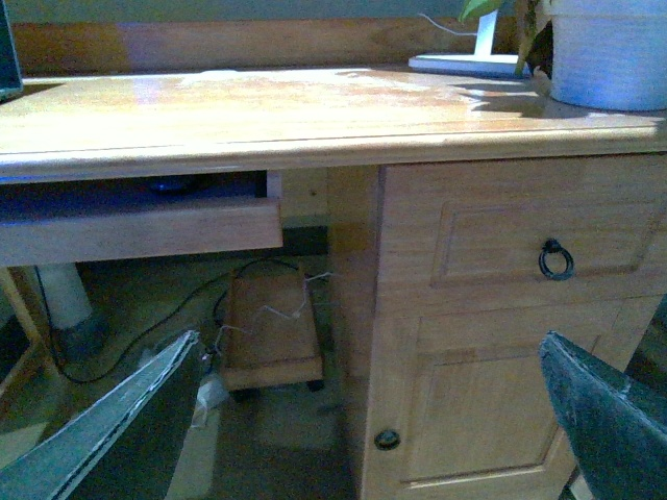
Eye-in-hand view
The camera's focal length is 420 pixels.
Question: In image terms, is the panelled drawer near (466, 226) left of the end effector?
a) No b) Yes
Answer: a

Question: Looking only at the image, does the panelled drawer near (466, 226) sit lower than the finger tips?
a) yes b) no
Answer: b

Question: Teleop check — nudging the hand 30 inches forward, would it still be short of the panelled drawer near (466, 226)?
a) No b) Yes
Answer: a

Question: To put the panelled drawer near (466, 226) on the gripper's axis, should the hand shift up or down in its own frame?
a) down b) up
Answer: a

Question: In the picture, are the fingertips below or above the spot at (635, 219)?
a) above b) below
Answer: b

